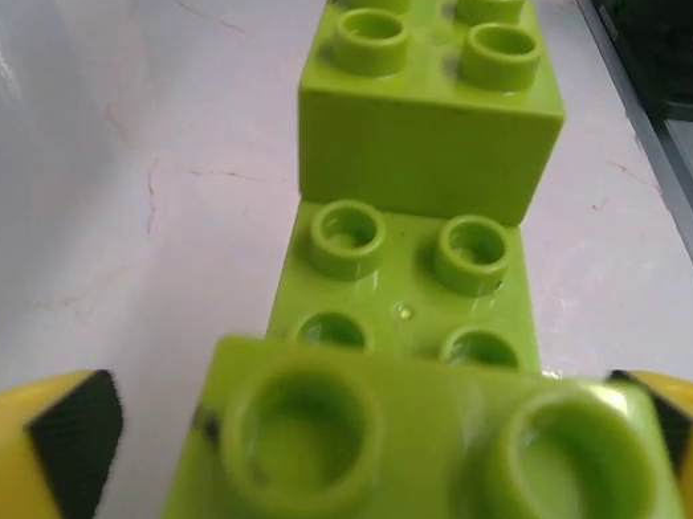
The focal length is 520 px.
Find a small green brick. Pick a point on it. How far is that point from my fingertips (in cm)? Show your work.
Where the fingertips would meet: pixel (360, 398), depth ≈ 9.4 cm
Small green brick: pixel (370, 281), depth ≈ 6.9 cm
Ahead = object depth - fingertip depth = 6.9 - 9.4 = -2.5 cm
Right of the fingertips ≈ 0.1 cm
Down from the fingertips ≈ -2.5 cm
Straight-line distance = √(ahead² + right² + down²) = √((-2.5)² + 0.1² + (-2.5)²) = 3.5 cm
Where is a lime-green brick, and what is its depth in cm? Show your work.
Pixel: (432, 113)
Edges: (302, 78), (563, 106)
Apparent span = √((563 - 302)² + (106 - 78)²) = 262 px
Physical span ≈ 3.3 cm
Depth = focal length × physical span / apparent span = 520 × 3.3 / 262 = 6.5 cm
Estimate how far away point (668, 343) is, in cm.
18.4
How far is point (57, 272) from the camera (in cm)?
18.9
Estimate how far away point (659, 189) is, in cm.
24.0
